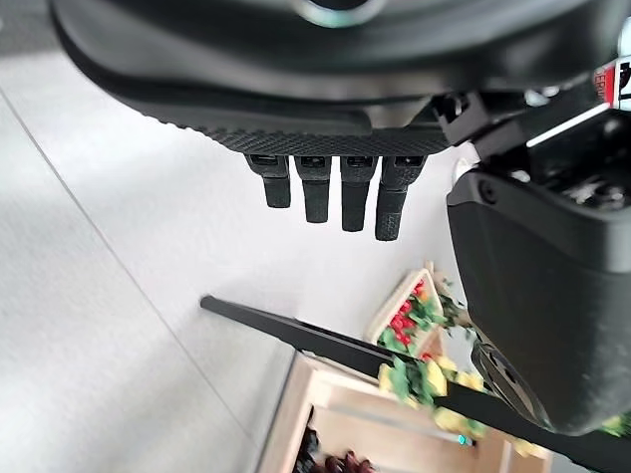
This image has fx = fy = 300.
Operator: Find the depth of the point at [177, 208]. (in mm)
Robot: 618 millimeters
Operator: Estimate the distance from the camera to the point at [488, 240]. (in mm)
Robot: 67 millimeters
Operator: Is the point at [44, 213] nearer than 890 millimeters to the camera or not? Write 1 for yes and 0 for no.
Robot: 1
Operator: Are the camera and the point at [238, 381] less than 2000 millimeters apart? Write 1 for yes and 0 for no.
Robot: 1
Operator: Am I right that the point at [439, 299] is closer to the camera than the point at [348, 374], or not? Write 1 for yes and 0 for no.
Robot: 0
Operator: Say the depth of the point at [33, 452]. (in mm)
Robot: 470 millimeters
